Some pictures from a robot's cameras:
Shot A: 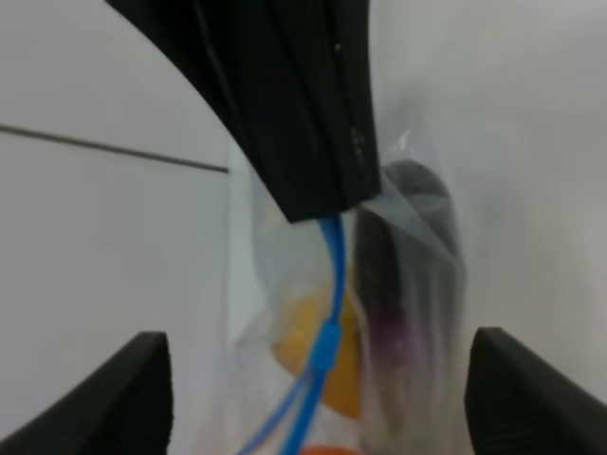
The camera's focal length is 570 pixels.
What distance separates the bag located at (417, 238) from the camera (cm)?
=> 25.7 centimetres
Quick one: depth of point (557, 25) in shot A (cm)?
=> 21.7 centimetres
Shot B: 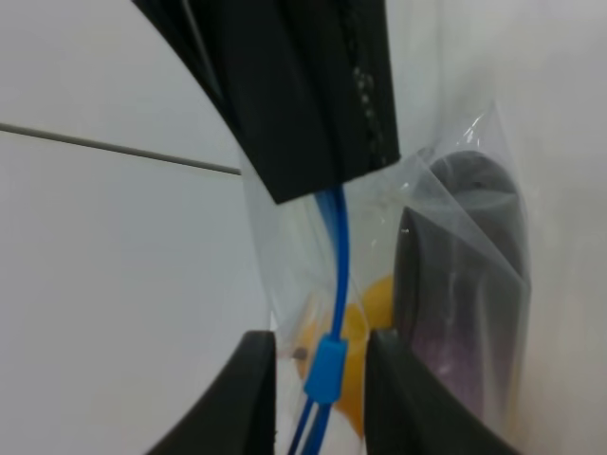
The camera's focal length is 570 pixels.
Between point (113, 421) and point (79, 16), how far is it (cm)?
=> 29.7 centimetres
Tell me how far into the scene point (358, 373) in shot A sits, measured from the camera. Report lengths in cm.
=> 27.4 centimetres
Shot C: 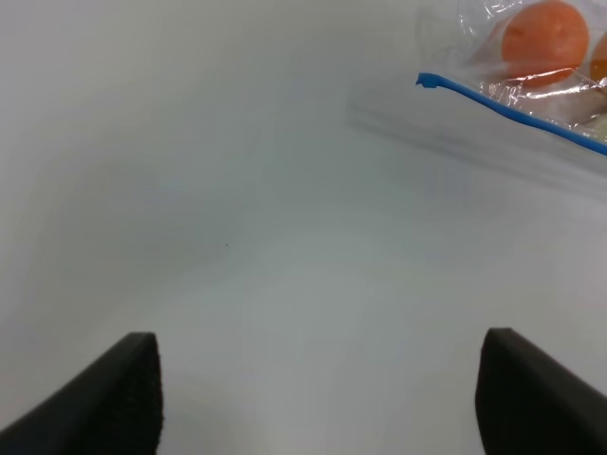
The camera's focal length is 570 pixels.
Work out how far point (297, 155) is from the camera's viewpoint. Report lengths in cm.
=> 42.5 centimetres
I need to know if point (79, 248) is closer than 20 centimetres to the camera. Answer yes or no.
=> no
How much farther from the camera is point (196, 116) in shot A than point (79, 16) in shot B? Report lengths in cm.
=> 9.0 centimetres
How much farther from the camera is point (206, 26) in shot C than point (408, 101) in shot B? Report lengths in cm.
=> 19.2 centimetres
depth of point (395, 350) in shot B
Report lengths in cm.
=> 10.8 centimetres
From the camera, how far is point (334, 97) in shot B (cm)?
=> 9.2 centimetres
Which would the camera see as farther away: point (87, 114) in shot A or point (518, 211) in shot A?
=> point (87, 114) in shot A
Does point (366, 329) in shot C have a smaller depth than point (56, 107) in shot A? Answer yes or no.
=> yes
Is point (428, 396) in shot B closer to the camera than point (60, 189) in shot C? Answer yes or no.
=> yes
